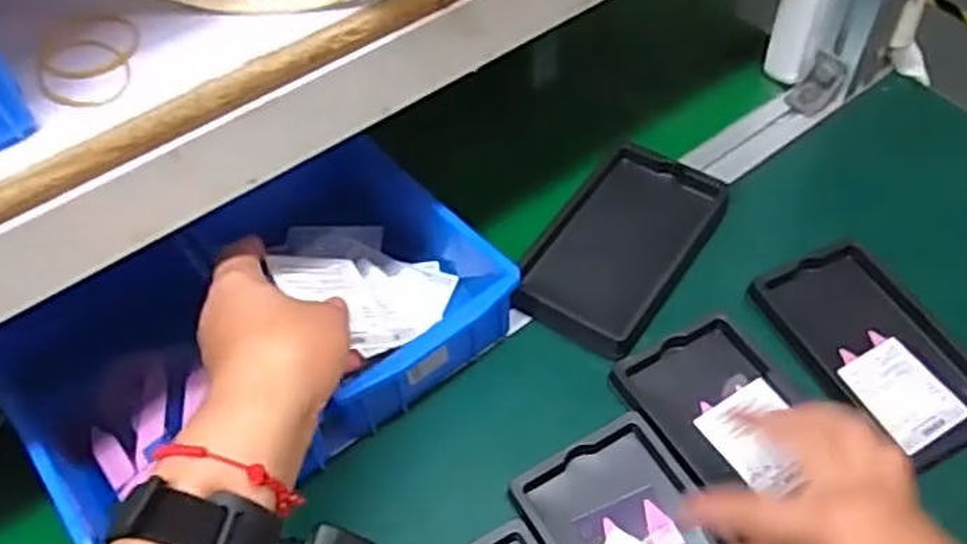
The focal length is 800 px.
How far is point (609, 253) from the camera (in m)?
0.53
